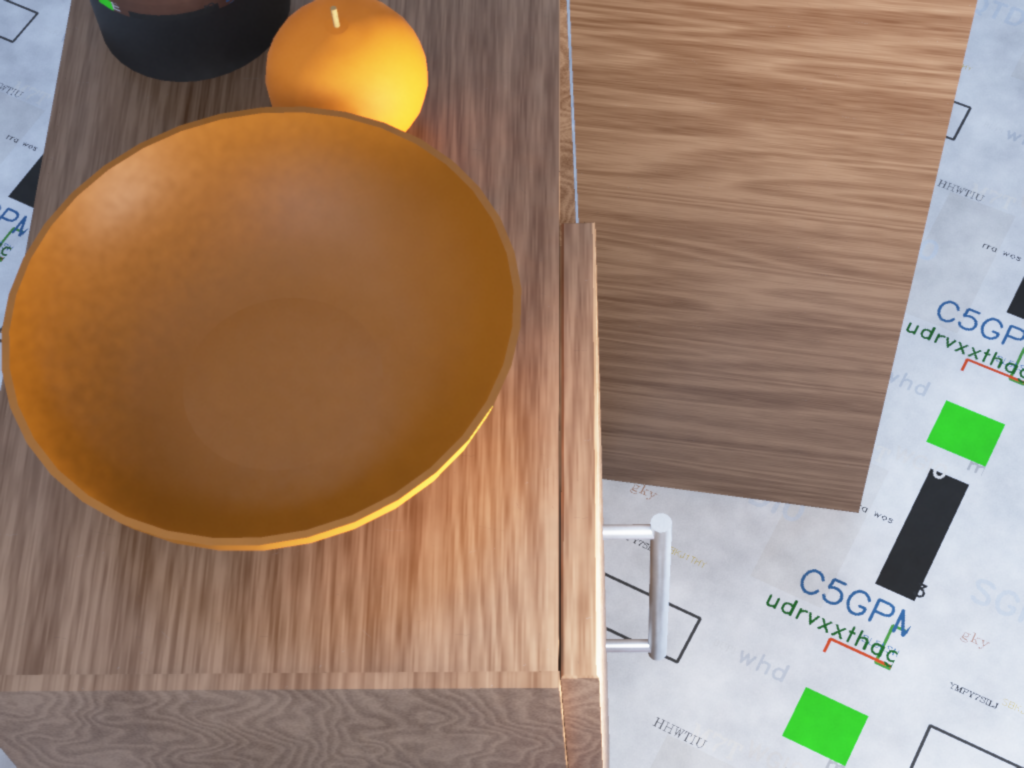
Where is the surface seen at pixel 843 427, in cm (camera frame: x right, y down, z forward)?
(22.8, 3.0, 127.7)

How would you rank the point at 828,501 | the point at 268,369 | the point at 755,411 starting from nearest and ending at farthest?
1. the point at 268,369
2. the point at 755,411
3. the point at 828,501

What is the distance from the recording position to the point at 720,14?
94.8 cm

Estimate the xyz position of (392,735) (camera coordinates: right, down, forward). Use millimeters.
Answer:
(-46, 135, 714)

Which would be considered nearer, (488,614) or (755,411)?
(488,614)

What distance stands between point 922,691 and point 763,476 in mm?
189

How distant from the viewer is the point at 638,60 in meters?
0.989

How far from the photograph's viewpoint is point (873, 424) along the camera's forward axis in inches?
49.86

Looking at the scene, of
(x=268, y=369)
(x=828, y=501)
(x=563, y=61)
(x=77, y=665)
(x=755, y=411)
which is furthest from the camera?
(x=828, y=501)

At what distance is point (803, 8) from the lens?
933mm

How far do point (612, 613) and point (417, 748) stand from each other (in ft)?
2.085

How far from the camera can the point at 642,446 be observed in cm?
135.1

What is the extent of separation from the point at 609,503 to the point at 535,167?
2.087 feet

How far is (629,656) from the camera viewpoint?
1333 mm

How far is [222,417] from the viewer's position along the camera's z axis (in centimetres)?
73.1

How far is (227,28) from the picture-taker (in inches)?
31.74

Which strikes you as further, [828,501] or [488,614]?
[828,501]

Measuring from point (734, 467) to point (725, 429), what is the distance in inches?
2.15

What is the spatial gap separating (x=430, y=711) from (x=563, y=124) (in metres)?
0.444

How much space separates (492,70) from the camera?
821 millimetres

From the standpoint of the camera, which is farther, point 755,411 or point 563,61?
point 755,411

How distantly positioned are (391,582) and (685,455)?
67.8cm

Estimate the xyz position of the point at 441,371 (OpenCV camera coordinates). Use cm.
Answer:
(-2.8, -0.5, 72.6)
